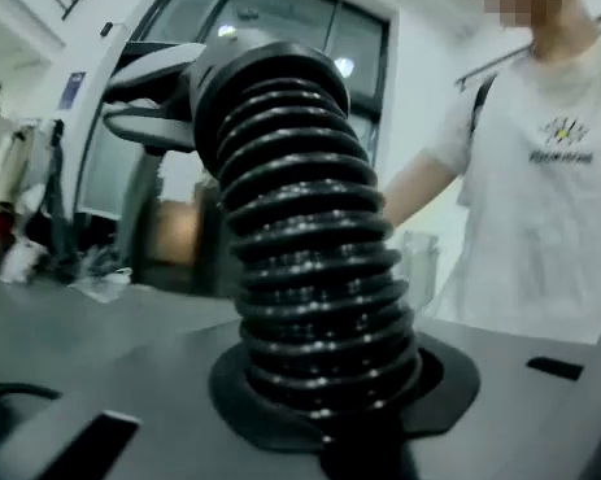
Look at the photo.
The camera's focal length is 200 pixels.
The distance from the camera to the point at (392, 132) is 2.1 m.
The point at (380, 162) sits 2.3 m from the camera.
The camera is separated from the point at (432, 107) by 2.1 m.
The scene depth at the point at (391, 48) is 2.0 m.
Along the camera's viewing axis, the point at (205, 218) is 2.2 m out.
The camera sees the point at (469, 59) at a depth of 1.8 m.
